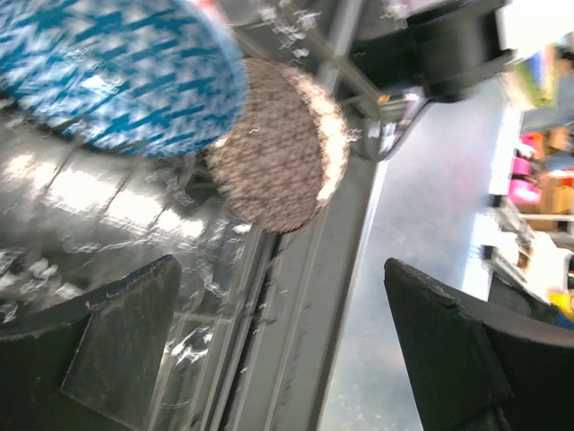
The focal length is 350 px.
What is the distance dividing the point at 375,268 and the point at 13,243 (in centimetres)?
38.0

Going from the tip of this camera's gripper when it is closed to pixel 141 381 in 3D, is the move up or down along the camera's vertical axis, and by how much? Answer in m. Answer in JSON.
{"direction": "down", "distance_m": 0.031}

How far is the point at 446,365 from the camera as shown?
0.311 ft

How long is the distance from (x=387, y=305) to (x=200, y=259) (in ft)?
0.972

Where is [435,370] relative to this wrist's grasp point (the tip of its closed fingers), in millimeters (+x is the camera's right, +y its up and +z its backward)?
(45, -25, 48)

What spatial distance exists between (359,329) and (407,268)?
343 millimetres

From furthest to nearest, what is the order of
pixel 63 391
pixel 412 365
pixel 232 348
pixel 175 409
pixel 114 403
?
pixel 232 348
pixel 175 409
pixel 412 365
pixel 114 403
pixel 63 391

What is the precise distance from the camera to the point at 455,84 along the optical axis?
0.320 meters

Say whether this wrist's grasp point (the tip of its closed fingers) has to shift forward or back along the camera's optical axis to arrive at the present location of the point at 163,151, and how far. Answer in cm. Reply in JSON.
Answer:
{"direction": "forward", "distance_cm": 7.6}

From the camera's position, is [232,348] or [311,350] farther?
[311,350]

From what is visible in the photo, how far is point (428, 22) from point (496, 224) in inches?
22.77

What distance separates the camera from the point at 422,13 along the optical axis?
1.050 ft

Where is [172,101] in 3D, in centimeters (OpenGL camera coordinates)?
(-7.2, 7.3, -21.7)

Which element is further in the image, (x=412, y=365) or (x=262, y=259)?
(x=262, y=259)

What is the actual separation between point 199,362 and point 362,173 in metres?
0.280

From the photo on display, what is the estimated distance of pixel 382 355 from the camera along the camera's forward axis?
1.583 feet

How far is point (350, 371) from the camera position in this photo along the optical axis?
436 mm

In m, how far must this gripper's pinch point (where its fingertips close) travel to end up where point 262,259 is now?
0.194

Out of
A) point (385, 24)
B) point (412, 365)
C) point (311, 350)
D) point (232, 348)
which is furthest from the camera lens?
point (385, 24)

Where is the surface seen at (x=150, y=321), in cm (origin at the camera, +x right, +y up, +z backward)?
(-4.5, -3.3, -11.4)

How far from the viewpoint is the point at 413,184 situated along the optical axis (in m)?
0.517

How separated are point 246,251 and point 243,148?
0.328ft

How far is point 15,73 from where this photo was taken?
180 mm

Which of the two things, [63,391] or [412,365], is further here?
[412,365]

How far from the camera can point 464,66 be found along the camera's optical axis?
12.18 inches

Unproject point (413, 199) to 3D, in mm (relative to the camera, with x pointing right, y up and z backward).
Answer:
(187, 28, -519)

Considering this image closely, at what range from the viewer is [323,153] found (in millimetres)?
201
